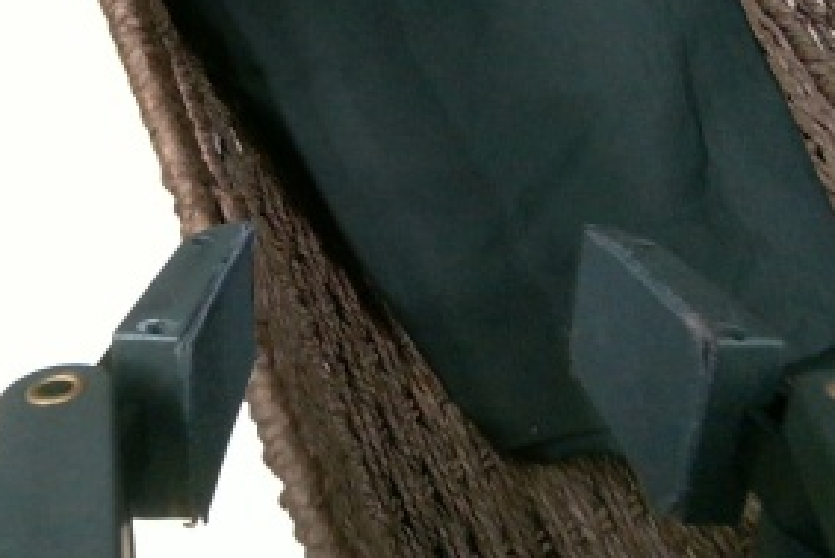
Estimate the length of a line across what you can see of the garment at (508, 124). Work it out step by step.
Actual size: about 17.7 cm
Opposite edges: (328, 215), (739, 9)
Size in pixels = sqrt((739 - 328)^2 + (215 - 9)^2) = 460 px
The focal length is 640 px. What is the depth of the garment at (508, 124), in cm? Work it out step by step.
Distance from the camera = focal length * actual size / size in pixels = 640 * 17.7 / 460 = 24.6 cm
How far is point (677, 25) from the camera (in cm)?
22.2
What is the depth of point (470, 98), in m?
0.219
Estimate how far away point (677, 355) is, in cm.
7.4
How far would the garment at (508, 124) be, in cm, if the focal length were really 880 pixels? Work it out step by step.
Distance from the camera = focal length * actual size / size in pixels = 880 * 17.7 / 460 = 33.9 cm
